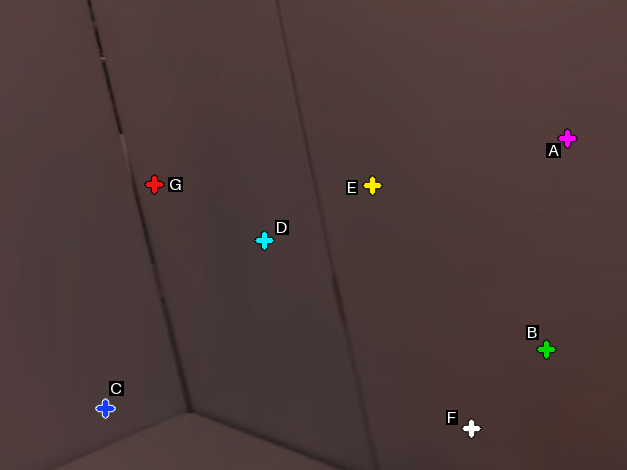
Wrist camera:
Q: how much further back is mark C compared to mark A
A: Depth difference is 467 mm.
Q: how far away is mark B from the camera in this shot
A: Somewhere near 421 mm.
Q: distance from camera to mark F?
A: Approximately 494 mm.
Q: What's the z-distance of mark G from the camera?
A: About 844 mm.
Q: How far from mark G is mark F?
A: About 554 mm, straight-line.
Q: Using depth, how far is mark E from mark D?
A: It comes to 193 mm.
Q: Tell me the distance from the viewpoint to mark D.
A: Around 665 mm.
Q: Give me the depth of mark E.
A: Its depth is about 512 mm.
